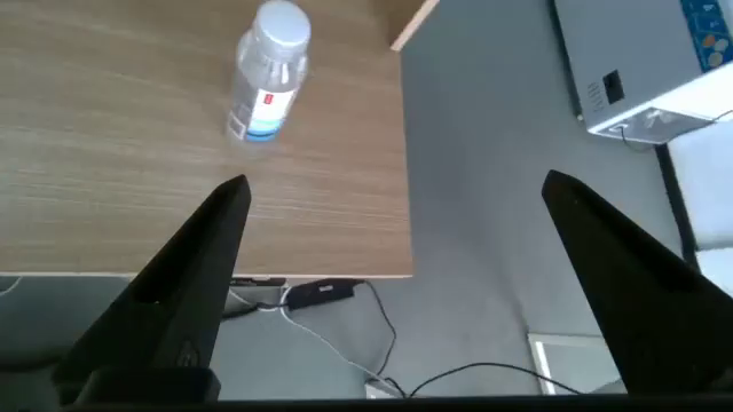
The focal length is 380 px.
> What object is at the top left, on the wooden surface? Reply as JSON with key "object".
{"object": "clear plastic bottle with a white cap"}
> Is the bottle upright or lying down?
The bottle is standing upright.
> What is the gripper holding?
Nothing
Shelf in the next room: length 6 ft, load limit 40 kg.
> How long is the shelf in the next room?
6 ft
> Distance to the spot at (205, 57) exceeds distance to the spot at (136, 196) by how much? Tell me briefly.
Just about 5.9 centimeters.
